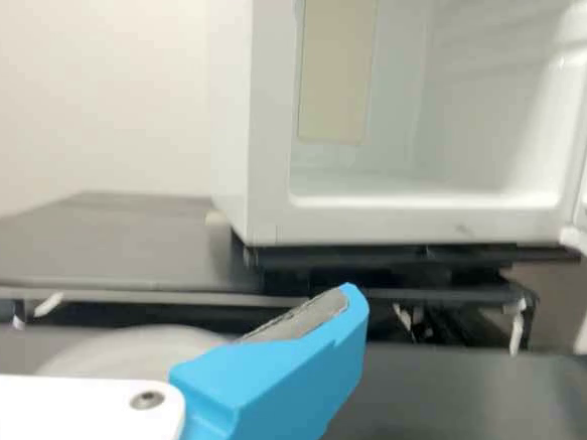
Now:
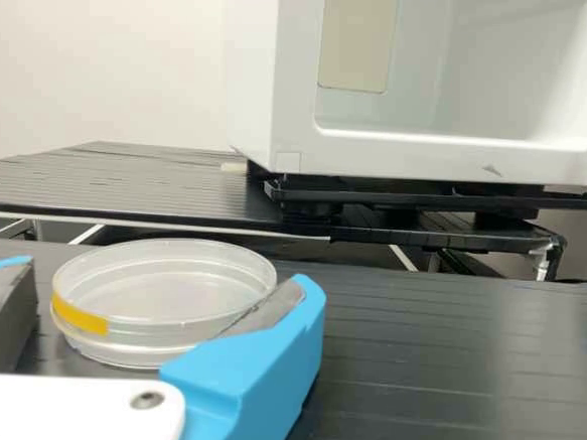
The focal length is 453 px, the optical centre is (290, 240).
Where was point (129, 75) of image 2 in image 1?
[106, 165]
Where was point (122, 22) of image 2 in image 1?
[100, 118]
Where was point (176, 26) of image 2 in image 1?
[152, 121]
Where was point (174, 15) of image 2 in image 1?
[150, 111]
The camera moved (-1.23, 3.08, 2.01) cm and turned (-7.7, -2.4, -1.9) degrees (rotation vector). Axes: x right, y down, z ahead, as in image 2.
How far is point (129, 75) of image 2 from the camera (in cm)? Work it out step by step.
Same point in image 1: (106, 165)
Lens distortion: small
Without the rotation = (106, 165) rotated by (7.7, 2.4, 1.9) degrees = (126, 96)
Disparity in y = 96 − 75 = 21 px
Pixels from centre = 96 − 240 = -144 px
Depth = (focal length × move down − pixels from centre × move ahead) / disparity = (453 × 3.08 − (-144) × 2.01) / 21 = (1395.24 − (-289.44)) / 21 = 1684.68 / 21 = 80.2 cm
